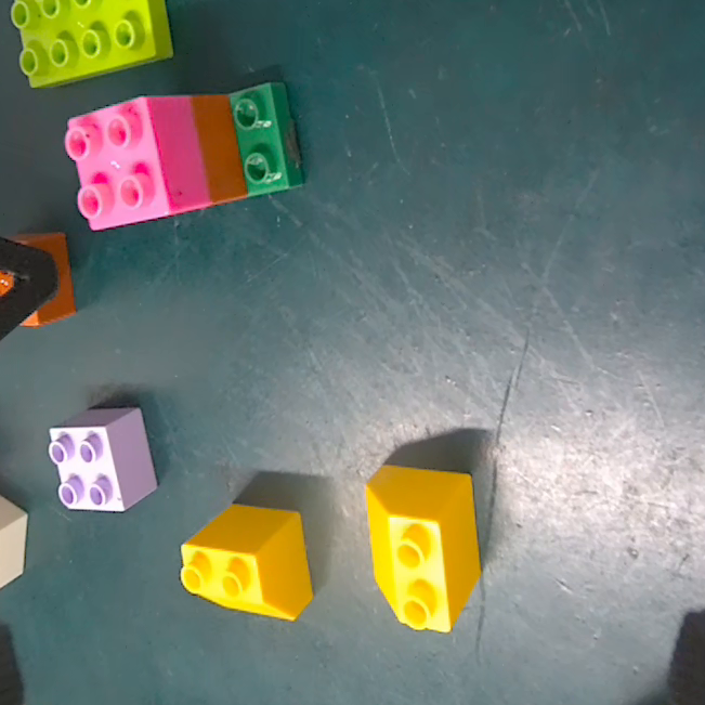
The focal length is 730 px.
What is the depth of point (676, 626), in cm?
20.5
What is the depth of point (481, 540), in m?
0.23
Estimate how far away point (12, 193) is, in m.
0.31
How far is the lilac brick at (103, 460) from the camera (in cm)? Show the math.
Physical size ≈ 3.6 cm
Opposite edges: (59, 471), (148, 450)
Apparent size = √((148 − 59)² + (471 − 450)²) = 91 px
Distance from the camera = focal length × physical size ÷ apparent size = 730 × 3.6 ÷ 91 = 28.9 cm
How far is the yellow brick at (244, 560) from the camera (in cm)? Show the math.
Physical size ≈ 4.4 cm
Opposite edges: (180, 553), (307, 567)
Apparent size = √((307 − 180)² + (567 − 553)²) = 128 px
Distance from the camera = focal length × physical size ÷ apparent size = 730 × 4.4 ÷ 128 = 25.1 cm
